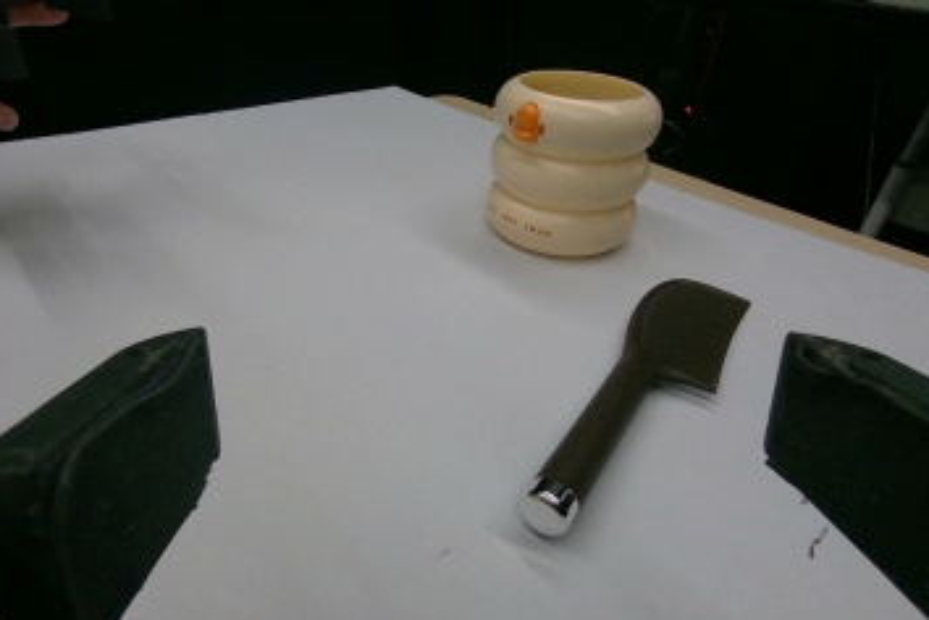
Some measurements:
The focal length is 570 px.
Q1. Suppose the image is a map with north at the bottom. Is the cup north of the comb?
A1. No

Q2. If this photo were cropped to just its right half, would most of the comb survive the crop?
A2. Yes

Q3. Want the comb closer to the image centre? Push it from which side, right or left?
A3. Right

